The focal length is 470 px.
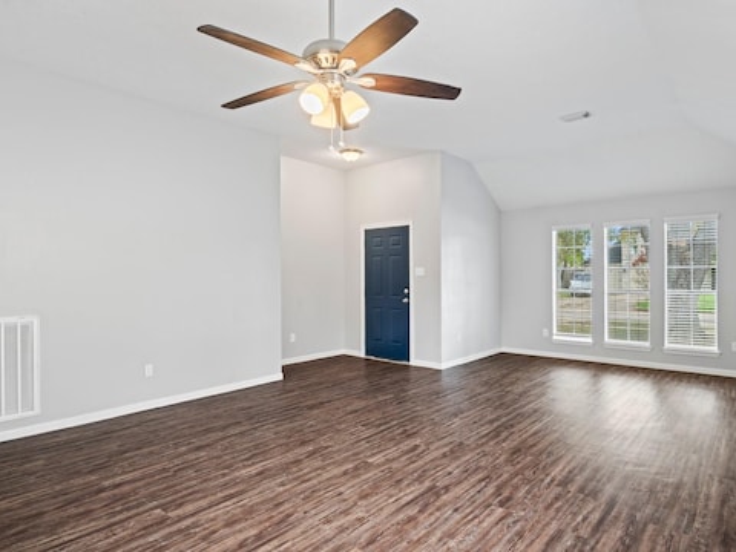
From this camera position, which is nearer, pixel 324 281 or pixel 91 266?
pixel 91 266

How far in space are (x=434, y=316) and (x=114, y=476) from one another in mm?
4316

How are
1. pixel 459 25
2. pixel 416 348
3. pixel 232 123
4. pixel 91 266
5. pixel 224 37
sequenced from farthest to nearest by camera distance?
pixel 416 348, pixel 232 123, pixel 91 266, pixel 459 25, pixel 224 37

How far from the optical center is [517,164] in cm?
677

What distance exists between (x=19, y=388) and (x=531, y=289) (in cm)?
661

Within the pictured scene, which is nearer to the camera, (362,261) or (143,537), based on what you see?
(143,537)

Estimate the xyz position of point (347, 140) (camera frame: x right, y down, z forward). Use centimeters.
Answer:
(-26, -170, 592)

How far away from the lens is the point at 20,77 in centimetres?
391

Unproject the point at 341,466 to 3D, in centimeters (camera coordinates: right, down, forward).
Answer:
(-18, 131, 325)

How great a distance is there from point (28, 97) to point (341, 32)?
8.93ft

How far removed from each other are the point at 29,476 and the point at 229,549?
5.95ft

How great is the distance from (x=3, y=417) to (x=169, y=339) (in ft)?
4.65

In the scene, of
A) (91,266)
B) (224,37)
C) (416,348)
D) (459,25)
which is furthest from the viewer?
(416,348)

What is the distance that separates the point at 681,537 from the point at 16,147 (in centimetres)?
526

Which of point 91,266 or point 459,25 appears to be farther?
point 91,266

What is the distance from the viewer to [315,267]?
289 inches

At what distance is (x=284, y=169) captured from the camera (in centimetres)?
697

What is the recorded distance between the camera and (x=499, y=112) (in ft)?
15.8

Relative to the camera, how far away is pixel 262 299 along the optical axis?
18.4 ft

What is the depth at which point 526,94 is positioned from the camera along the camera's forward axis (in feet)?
14.1

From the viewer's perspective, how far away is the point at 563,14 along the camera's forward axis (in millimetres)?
2951

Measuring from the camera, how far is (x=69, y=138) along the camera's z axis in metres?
4.17

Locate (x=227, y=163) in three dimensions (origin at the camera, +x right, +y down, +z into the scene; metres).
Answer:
(-1.56, -1.25, 5.29)
